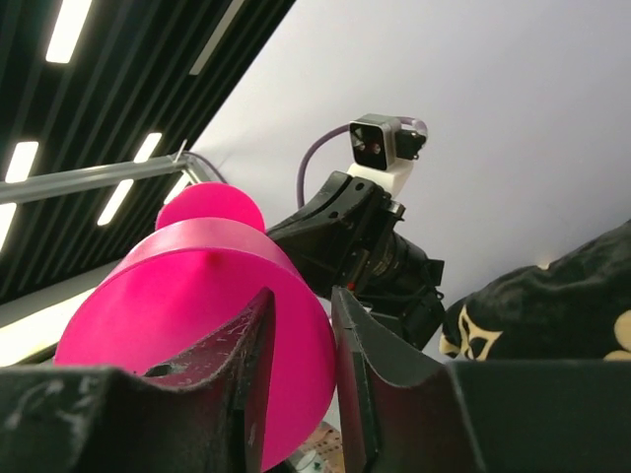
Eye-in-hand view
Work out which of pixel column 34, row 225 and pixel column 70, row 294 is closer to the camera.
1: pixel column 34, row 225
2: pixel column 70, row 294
1
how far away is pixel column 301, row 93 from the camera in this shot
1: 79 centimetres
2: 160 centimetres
1
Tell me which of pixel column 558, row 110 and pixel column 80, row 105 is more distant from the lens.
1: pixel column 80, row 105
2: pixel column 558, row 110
1
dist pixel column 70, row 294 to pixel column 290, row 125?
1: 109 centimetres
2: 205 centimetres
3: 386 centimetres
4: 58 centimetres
3
